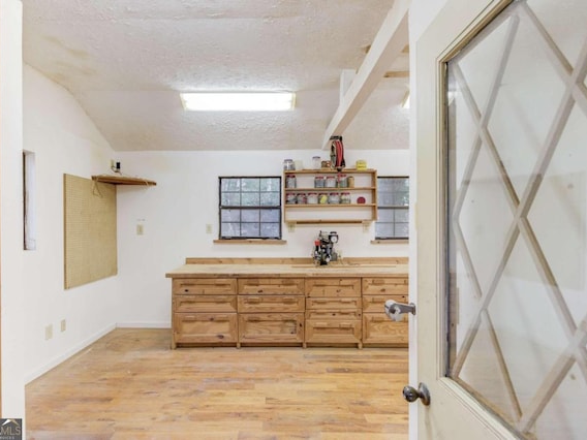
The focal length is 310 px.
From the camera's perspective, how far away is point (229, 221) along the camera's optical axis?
12.9 ft

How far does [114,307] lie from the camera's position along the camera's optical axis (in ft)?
12.4

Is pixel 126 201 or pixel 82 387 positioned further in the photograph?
pixel 126 201

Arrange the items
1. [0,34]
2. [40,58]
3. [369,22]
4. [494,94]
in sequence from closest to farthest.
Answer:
[494,94]
[0,34]
[369,22]
[40,58]

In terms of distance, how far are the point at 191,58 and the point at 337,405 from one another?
2860 millimetres

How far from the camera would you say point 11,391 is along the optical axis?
3.59ft

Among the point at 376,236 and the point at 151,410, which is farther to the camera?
the point at 376,236

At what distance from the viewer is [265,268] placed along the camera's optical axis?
357 centimetres

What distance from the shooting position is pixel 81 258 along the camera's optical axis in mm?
3136

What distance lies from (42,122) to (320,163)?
2781mm

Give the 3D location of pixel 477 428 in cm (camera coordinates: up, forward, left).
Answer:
(-43, 64, -38)

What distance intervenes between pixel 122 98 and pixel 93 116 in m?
0.51

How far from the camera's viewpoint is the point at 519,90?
25.2 inches

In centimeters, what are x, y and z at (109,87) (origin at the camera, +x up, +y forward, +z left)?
(126, 290, 175)

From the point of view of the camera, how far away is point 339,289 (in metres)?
3.24

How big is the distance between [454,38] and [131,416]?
2681 mm

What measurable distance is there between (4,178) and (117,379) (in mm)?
2167

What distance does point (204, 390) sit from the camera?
2.40 m

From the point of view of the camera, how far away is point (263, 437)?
190 centimetres

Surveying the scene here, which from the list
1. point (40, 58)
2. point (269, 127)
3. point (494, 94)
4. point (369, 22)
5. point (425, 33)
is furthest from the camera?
point (269, 127)

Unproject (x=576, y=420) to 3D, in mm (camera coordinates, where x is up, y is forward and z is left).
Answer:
(-335, 523, -471)

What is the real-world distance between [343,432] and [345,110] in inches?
91.2

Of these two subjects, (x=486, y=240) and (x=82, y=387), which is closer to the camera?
(x=486, y=240)
